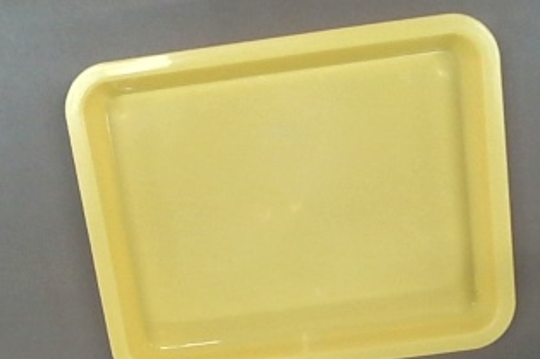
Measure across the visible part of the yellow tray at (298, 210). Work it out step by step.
Actual span ≈ 33.4 cm
Edges: (90, 230), (506, 175)
Span in pixels = sqrt((506 - 90)^2 + (230 - 175)^2) = 420 px
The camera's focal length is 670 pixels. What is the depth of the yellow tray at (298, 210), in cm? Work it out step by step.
Depth = focal length * actual span / span in pixels = 670 * 33.4 / 420 = 53.3 cm
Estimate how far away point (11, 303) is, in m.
0.574
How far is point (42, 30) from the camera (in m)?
0.525
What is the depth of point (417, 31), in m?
0.504
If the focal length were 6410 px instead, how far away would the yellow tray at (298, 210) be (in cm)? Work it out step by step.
Depth = focal length * actual span / span in pixels = 6410 * 33.4 / 420 = 509.7 cm
